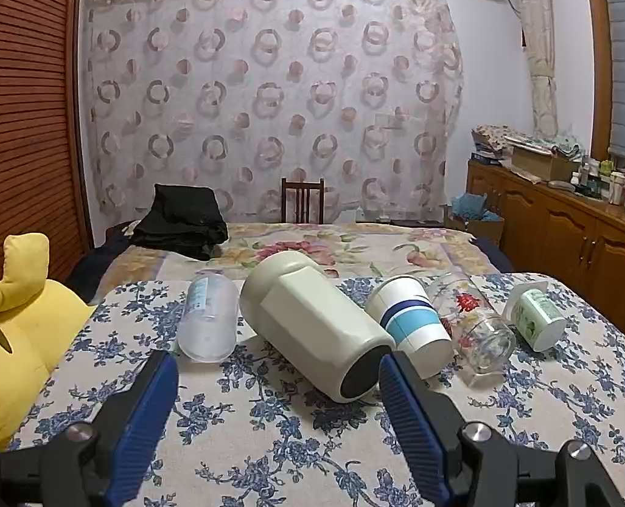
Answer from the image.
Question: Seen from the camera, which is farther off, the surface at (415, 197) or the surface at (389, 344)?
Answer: the surface at (415, 197)

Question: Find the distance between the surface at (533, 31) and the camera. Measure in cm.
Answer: That's 165 cm.

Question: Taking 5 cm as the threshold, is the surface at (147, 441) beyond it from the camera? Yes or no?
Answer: Yes.

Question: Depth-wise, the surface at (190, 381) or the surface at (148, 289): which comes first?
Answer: The surface at (190, 381), I think.

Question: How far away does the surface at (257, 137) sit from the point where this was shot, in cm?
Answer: The depth is 203 cm.

